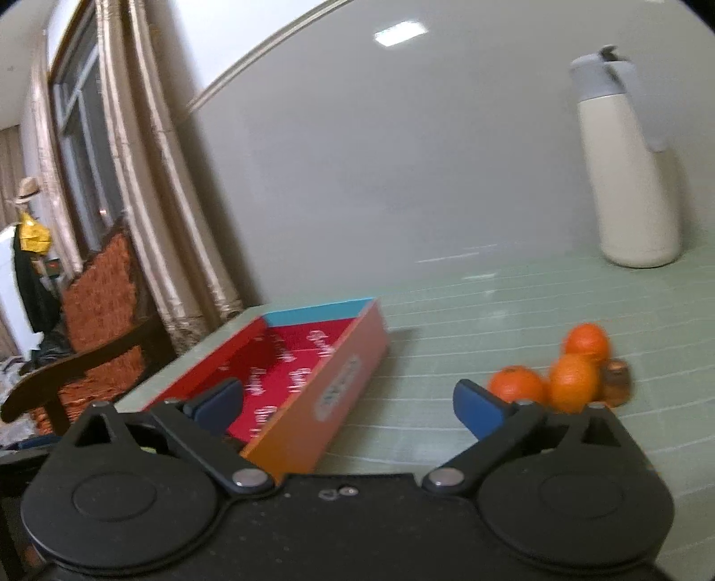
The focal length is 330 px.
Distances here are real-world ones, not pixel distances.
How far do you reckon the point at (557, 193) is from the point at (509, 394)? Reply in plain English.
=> The point at (509, 394) lies at a distance from the point at (557, 193) of about 38.1 centimeters.
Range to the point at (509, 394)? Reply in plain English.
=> The distance from the camera to the point at (509, 394) is 17.7 centimeters.
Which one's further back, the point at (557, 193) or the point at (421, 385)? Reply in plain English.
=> Checking the point at (557, 193) against the point at (421, 385), the farther from the camera turns out to be the point at (557, 193).
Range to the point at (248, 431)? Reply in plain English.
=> The point at (248, 431) sits 28.2 centimeters from the camera.
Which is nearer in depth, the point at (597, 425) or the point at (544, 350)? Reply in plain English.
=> Between the point at (544, 350) and the point at (597, 425), the nearer to the camera turns out to be the point at (597, 425).
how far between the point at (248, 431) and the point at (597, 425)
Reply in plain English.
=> The distance from the point at (248, 431) to the point at (597, 425) is 28.1 centimeters.
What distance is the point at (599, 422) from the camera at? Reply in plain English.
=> In camera coordinates, the point at (599, 422) has a depth of 6.8 centimeters.
